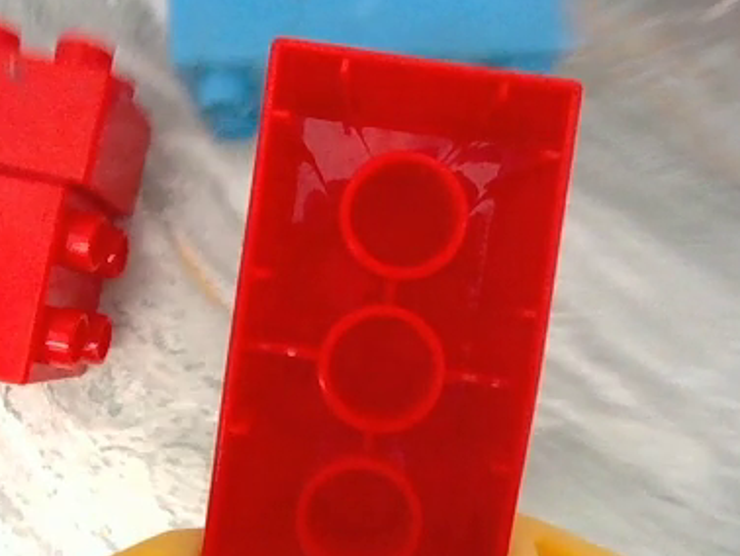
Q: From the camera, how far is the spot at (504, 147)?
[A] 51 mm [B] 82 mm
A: [B] 82 mm
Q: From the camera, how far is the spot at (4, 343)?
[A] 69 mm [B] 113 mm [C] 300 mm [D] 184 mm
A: [B] 113 mm
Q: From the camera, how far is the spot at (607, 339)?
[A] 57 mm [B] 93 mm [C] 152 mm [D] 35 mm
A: [C] 152 mm
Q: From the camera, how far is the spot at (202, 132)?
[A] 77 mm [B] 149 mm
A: [B] 149 mm
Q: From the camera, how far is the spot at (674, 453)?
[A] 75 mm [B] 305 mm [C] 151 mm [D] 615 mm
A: [C] 151 mm
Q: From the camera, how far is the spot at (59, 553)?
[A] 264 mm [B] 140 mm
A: [B] 140 mm
